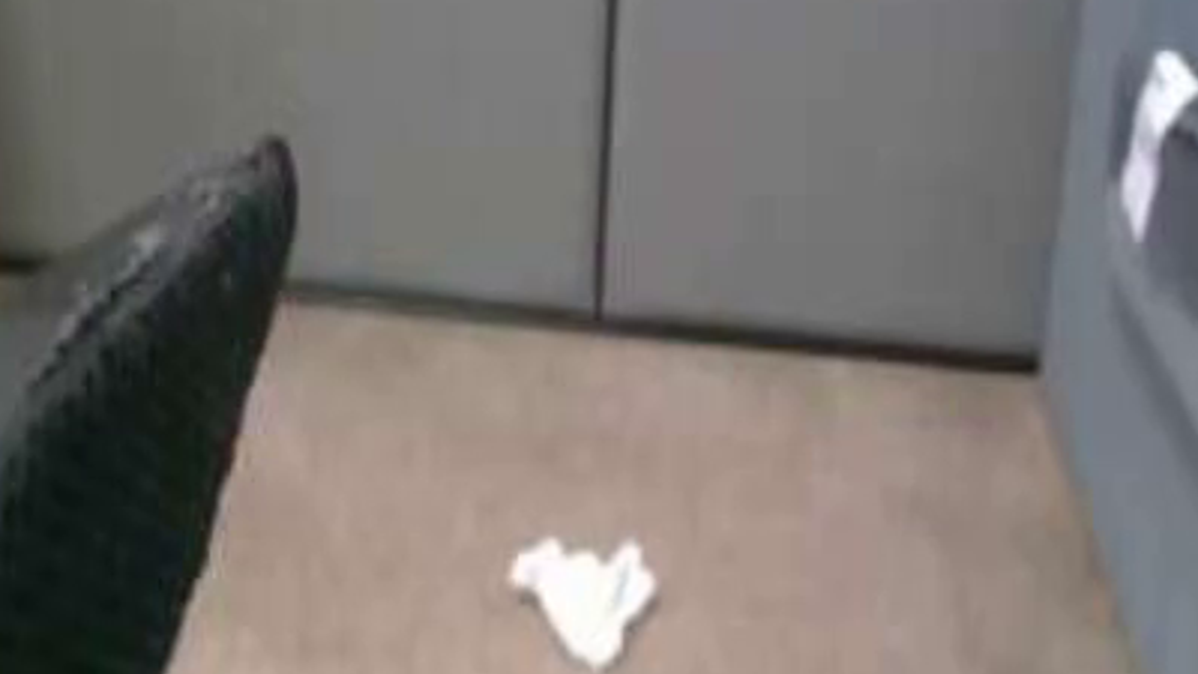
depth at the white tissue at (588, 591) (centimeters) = 100.2
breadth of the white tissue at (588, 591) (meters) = 0.087
